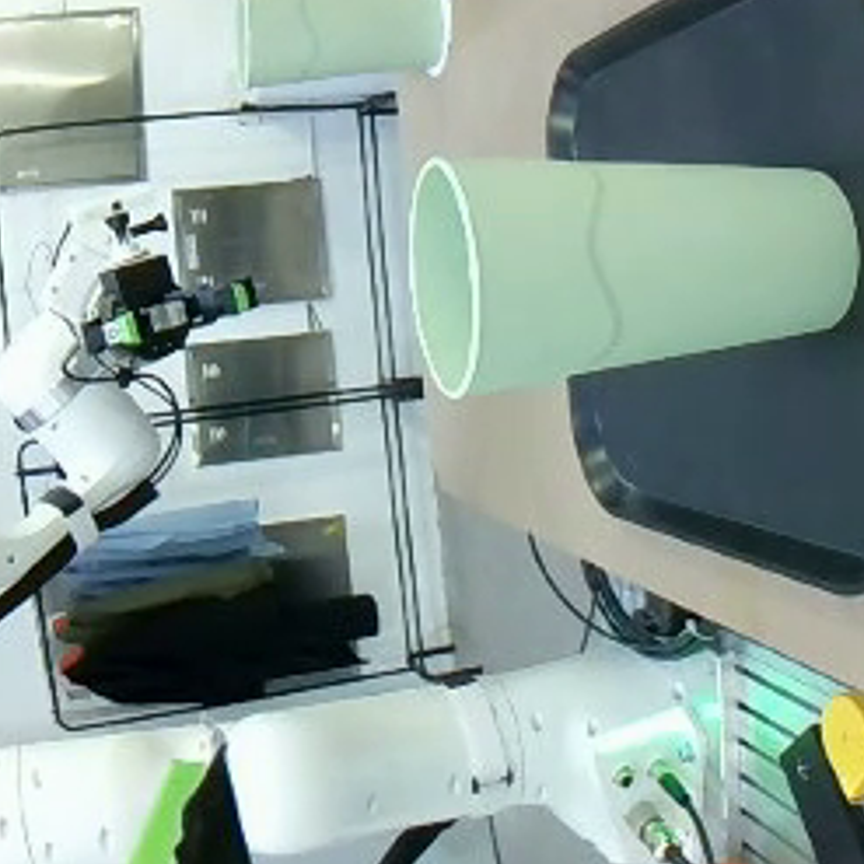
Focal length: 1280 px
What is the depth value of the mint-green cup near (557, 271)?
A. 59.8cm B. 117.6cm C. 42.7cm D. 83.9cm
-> C
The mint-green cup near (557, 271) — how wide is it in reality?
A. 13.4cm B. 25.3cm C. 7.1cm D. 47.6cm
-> C
